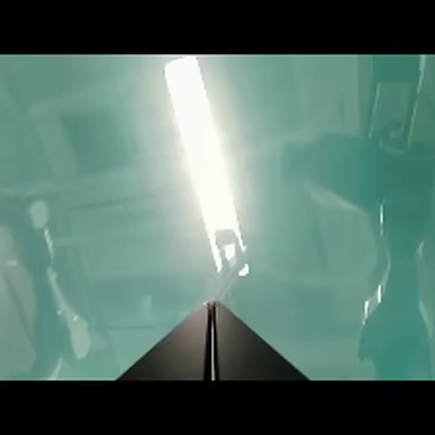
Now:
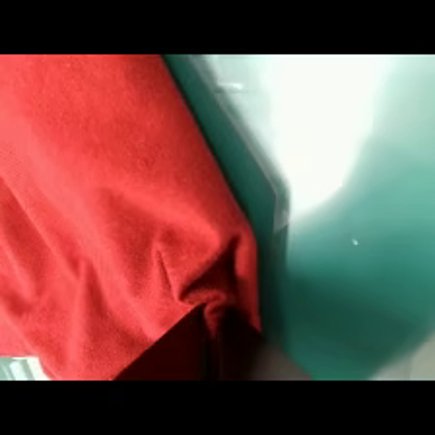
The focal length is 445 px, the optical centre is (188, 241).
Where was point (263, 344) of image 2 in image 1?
on the gripper
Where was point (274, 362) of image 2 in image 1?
on the gripper
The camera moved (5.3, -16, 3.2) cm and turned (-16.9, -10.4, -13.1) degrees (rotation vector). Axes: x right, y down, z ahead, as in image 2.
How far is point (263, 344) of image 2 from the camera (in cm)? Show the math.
In image 1: it moves with the camera, so can't triangulate
Depth ~ 14.9 cm
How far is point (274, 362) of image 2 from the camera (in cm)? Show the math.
In image 1: it moves with the camera, so can't triangulate
Depth ~ 13.6 cm
